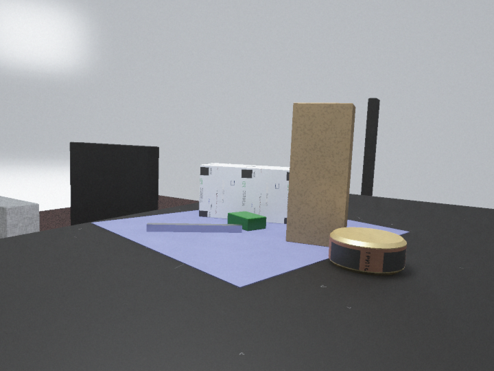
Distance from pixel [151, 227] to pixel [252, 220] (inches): 5.9
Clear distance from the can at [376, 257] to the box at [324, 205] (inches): 0.8
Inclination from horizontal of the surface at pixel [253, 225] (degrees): 90
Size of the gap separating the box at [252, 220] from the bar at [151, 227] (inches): 0.3
